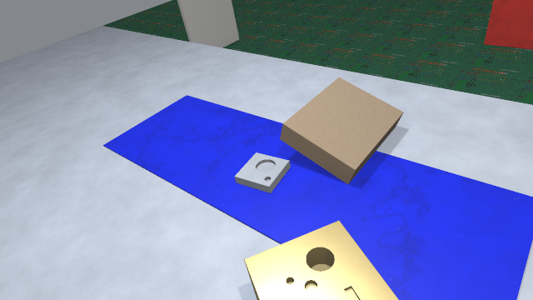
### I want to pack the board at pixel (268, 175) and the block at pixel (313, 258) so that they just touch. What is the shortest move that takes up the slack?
About 14.5 centimeters

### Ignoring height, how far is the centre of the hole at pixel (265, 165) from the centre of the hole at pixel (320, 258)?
About 22.6 centimeters

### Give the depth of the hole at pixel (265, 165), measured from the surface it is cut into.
About 0.6 centimeters

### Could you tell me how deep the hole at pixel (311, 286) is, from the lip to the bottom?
About 0.6 centimeters

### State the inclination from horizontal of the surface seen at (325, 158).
About 90 degrees

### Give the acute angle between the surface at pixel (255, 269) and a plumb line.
About 90 degrees

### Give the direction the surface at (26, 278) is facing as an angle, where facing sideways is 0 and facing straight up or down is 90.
About 90 degrees

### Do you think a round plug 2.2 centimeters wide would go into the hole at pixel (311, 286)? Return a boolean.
False

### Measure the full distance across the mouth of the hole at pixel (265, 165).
About 3.2 centimeters

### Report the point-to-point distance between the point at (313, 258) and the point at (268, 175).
About 19.3 centimeters

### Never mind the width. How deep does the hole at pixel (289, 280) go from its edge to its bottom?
About 0.8 centimeters

